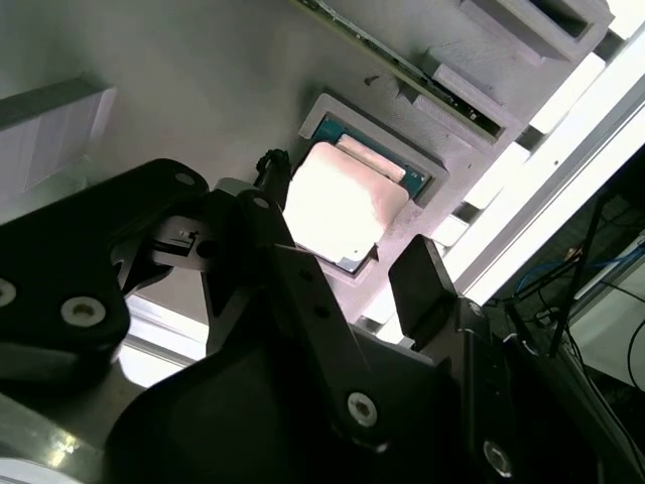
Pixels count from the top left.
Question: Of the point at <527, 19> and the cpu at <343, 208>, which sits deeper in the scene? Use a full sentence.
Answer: Of the point at <527, 19> and the cpu at <343, 208>, the one with the larger depth is the cpu at <343, 208>.

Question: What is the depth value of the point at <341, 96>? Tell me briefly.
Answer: The point at <341, 96> is at a depth of 15.1 centimetres.

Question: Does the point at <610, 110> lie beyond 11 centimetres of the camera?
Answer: Yes.

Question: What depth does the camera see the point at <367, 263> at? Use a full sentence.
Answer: The camera sees the point at <367, 263> at a depth of 17.3 centimetres.

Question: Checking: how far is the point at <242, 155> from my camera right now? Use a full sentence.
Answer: The estimated depth of the point at <242, 155> from the camera is 16.4 centimetres.

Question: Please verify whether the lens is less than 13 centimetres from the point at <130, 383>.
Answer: Yes.

